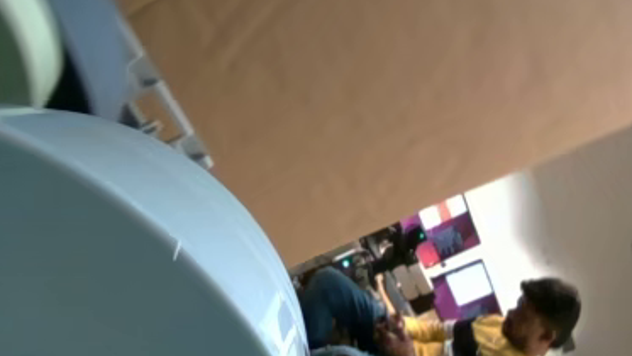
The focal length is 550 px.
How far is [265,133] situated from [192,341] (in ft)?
1.889

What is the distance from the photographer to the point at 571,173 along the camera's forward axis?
11.568 ft

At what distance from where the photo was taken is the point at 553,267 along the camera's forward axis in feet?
12.727

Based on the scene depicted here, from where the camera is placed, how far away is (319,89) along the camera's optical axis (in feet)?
2.200

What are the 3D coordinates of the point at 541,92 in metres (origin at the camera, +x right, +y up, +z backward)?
(0.289, 0.110, -0.712)

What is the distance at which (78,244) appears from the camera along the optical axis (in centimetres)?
12.3

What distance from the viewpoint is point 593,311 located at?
413.6cm

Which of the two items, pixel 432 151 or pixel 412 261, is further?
pixel 412 261

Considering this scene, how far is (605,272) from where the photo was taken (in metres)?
3.983

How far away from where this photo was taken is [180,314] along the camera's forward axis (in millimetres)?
122

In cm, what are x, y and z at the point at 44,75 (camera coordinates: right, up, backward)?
(-11.0, 4.1, -22.1)

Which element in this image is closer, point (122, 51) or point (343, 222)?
point (122, 51)

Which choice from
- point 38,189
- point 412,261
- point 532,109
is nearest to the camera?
point 38,189

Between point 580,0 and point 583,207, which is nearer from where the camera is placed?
point 580,0

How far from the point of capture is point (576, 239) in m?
3.800

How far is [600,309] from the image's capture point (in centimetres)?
413.6

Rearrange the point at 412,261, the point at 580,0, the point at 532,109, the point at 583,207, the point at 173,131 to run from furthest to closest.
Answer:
the point at 583,207, the point at 412,261, the point at 532,109, the point at 580,0, the point at 173,131

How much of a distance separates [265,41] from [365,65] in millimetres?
123

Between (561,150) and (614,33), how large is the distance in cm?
16.4

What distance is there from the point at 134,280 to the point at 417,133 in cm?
62.4

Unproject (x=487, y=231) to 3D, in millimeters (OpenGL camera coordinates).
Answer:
(1134, -355, -3658)

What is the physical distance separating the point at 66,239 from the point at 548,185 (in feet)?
12.362

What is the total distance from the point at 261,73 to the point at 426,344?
1.644 m
